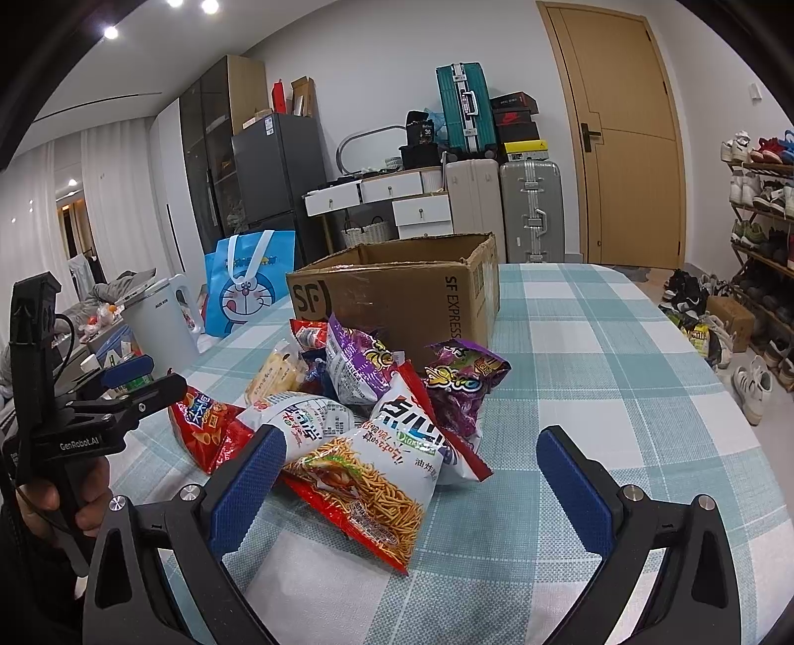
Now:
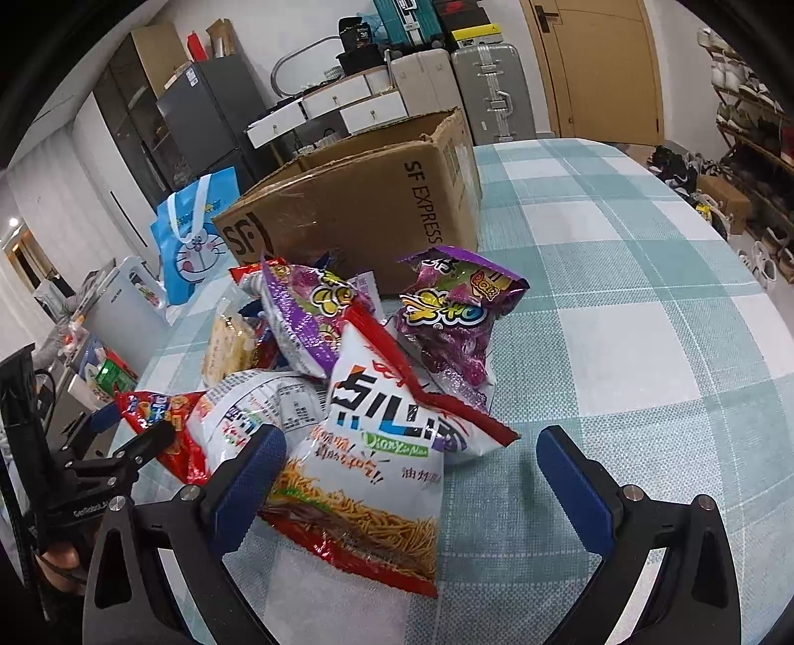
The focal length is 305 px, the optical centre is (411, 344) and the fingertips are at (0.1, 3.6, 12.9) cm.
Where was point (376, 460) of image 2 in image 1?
[401, 450]
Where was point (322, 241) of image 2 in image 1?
[372, 320]
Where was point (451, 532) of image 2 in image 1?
[430, 535]
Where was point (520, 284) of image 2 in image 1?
[505, 365]
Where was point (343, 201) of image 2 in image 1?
[400, 293]
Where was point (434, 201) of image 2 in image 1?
[461, 307]
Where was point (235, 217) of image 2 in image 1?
[307, 280]
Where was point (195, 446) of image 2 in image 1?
[245, 431]
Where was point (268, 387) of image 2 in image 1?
[321, 401]
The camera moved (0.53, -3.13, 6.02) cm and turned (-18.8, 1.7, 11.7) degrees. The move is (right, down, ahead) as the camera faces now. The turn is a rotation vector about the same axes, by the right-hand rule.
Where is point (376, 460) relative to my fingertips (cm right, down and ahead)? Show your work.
Match in image 1: (401, 450)
Lens distortion: small
With the camera's turn undone = (401, 450) rotated by (18.8, -1.7, -11.7) degrees = (403, 347)
Parallax in y = 347 - 460 = -113 px
Pixels from centre = 347 - 344 = 3 px
Depth = (focal length × move down - pixels from centre × move ahead) / parallax = (305 × (-3.13) - 3 × 6.02) / (-113) = (-954.65 - 18.06) / (-113) = -972.71 / (-113) = 8.6 cm
Right of the camera ≈ -1.0 cm
Down from the camera ≈ 3.5 cm
From the fingertips = (right, down, depth) - fingertips = (-1.0, 3.5, 8.6) - (0.1, 3.6, 12.9) = (-1.1, -0.1, -4.3) cm
Between the fingers? maybe
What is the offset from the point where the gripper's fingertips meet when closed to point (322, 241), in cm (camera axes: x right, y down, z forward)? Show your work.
Match in image 1: (372, 320)
Lens distortion: too large to triangulate
Estimated depth ≈ 18.9 cm
Right of the camera ≈ -5.9 cm
Down from the camera ≈ -6.9 cm
From the fingertips = (right, down, depth) - fingertips = (-5.9, -6.9, 18.9) - (0.1, 3.6, 12.9) = (-6.0, -10.5, 6.0) cm
Between the fingers? no
